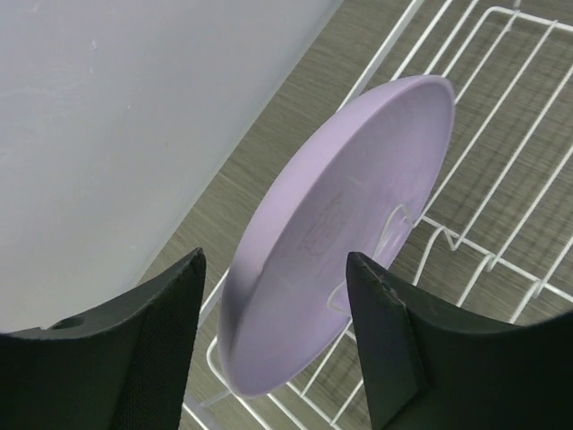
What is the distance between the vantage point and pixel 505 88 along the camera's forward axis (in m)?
0.296

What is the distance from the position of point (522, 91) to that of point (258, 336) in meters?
0.291

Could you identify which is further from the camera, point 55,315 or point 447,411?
point 55,315

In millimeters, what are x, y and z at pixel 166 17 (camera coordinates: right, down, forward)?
(-94, -155, 271)

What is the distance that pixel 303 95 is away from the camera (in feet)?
1.215

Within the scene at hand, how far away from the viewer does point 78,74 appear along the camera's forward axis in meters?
0.247

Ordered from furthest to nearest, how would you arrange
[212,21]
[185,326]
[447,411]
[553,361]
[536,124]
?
[212,21], [536,124], [185,326], [447,411], [553,361]

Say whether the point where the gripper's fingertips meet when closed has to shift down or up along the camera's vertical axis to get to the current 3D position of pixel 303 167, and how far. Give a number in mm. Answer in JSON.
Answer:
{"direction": "up", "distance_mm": 36}

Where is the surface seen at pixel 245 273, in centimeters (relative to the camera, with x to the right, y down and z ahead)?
(-1.5, 2.0, 12.6)

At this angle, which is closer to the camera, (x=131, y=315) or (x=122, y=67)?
(x=131, y=315)

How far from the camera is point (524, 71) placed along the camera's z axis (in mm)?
294

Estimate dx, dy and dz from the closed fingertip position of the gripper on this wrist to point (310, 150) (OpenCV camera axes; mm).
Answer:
(12, -42, -23)

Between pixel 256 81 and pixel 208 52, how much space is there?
0.073 meters

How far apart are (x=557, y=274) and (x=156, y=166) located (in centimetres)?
34.8

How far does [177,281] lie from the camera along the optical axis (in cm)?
10.9

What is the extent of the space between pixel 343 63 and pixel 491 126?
0.158 meters

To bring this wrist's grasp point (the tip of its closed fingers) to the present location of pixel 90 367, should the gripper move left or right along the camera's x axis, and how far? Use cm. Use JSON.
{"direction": "left", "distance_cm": 2.9}

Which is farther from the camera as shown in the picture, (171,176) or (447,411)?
(171,176)

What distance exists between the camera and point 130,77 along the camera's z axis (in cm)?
27.6

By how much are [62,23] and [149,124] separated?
100mm

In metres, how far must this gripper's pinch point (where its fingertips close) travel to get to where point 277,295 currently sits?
0.036

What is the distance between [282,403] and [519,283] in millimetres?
211

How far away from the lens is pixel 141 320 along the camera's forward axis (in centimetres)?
7.9

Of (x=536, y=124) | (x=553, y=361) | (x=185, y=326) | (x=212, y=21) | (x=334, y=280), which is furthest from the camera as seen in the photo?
(x=212, y=21)

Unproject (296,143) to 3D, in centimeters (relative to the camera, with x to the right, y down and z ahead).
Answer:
(1.0, -7.4, 35.8)

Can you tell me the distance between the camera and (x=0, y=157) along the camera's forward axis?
0.783ft

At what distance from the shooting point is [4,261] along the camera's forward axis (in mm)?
280
